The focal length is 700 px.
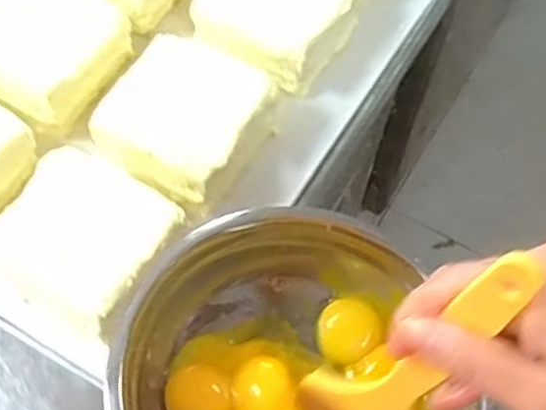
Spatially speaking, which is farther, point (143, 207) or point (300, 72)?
point (300, 72)

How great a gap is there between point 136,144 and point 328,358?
0.280 metres

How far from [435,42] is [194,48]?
0.410 meters

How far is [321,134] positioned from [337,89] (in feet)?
0.167

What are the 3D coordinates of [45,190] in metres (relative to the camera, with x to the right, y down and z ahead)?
(-0.187, -0.011, 0.579)

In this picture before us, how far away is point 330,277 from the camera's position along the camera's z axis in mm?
422

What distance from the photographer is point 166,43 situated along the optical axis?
0.630m

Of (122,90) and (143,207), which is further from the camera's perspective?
(122,90)

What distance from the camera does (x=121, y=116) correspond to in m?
0.610

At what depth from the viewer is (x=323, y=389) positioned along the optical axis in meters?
0.348

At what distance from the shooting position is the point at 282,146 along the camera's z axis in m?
0.647

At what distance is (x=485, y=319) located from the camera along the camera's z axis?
0.242 m

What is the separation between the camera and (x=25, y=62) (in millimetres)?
629

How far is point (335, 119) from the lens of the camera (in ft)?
2.193

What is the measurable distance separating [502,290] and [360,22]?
0.525 meters

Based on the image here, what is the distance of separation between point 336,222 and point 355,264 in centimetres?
3.2

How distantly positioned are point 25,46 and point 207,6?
166 millimetres

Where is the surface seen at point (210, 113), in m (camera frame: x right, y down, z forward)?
(-0.053, -0.076, 0.606)

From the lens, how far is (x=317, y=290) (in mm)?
424

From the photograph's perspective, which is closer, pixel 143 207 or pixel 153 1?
pixel 143 207

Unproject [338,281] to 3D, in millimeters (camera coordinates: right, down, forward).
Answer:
(40, 47, 422)
